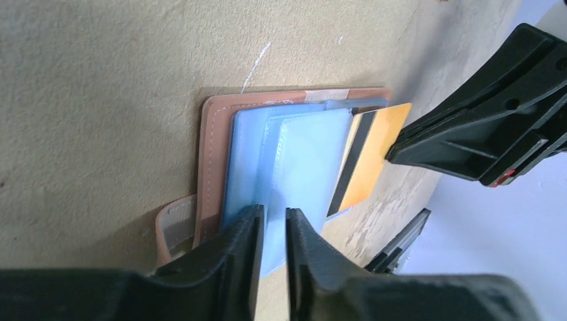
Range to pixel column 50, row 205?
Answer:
3.3 inches
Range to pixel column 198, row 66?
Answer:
4.0 inches
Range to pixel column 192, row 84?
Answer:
4.0 inches
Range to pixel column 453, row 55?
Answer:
13.1 inches
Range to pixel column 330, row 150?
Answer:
6.5 inches
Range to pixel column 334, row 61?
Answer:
6.3 inches
